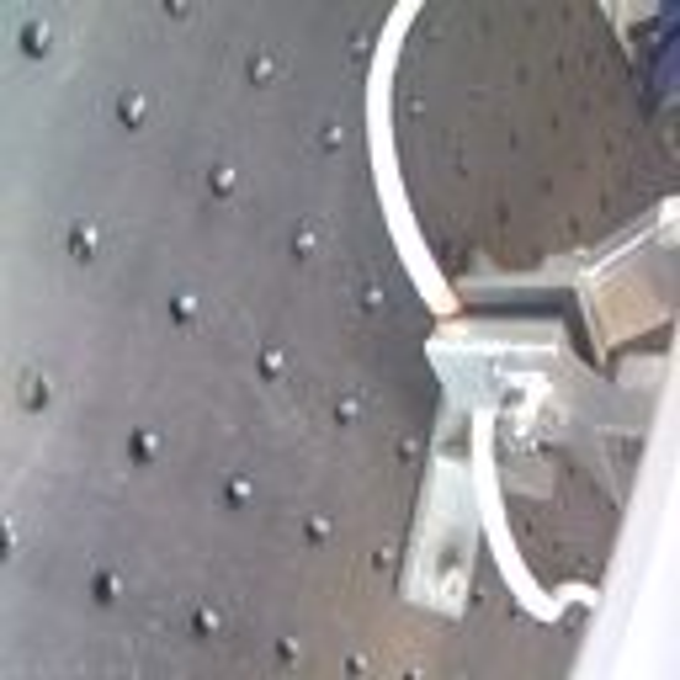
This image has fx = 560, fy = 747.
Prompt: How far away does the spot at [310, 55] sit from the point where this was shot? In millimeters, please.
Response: I'd estimate 144 mm.

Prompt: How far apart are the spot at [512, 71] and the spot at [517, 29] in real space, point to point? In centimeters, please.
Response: Estimated: 1.7 cm.

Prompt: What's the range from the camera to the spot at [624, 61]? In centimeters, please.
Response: Approximately 27.8 cm.

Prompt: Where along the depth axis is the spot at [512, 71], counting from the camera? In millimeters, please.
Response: That's 203 mm.

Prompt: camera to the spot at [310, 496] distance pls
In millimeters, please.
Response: Around 141 mm.

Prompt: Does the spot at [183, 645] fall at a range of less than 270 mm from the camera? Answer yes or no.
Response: Yes

